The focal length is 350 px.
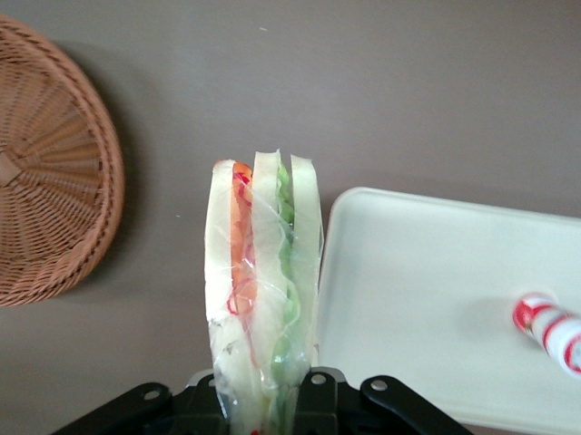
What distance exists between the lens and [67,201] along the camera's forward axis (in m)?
0.39

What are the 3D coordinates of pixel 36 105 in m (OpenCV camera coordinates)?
(-0.273, -0.125, 0.373)

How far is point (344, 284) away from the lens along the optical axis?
16.14 inches

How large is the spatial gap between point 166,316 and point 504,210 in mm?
412

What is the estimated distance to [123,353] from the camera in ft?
1.45

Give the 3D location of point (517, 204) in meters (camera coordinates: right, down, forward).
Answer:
(0.249, -0.020, 0.388)

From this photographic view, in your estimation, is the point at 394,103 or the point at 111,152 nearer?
the point at 111,152

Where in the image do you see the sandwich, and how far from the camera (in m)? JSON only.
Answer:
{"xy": [262, 291], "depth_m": 0.137}

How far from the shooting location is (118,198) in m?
0.35

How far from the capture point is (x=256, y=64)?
36.9 centimetres

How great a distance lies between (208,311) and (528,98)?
39.8cm

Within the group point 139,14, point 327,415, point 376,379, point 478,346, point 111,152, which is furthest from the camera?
point 478,346

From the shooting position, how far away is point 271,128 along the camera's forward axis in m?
0.38

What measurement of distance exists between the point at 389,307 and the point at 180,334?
25.8 centimetres

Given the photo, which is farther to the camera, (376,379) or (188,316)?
(188,316)

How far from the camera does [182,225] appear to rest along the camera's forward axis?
40.6 centimetres

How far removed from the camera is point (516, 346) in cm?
41.9

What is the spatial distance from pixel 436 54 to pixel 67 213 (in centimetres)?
43.6
